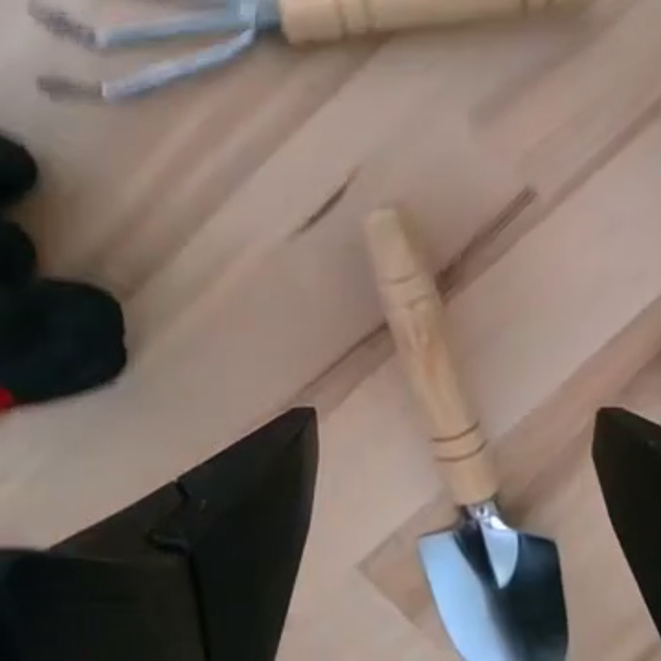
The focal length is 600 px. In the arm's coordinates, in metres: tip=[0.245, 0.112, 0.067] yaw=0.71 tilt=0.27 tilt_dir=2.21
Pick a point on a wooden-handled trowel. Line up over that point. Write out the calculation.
Wooden-handled trowel: at (452, 417)
Where the gripper would land: (438, 385)
Gap right in the image ~ 0.004 m
Gap up in the image ~ -0.010 m
Image right, in the arm's axes = (cos(yaw), sin(yaw)) = (cos(0.71), sin(0.71)) = (0.758, 0.652)
Image up, in the arm's axes = (-sin(yaw), cos(yaw)) = (-0.652, 0.758)
Move = gap right * image right + gap up * image up = 0.004 * (0.758, 0.652) + (-0.010) * (-0.652, 0.758) = (0.010, -0.005) m
New position = tip + move = (0.245, 0.112) + (0.010, -0.005) = (0.255, 0.107) m
Length of the move = sqrt(0.010**2 + (-0.005)**2) = 0.011 m
Lined up to begin with (within 0.02 m)? 0.011 < 0.02, so yes
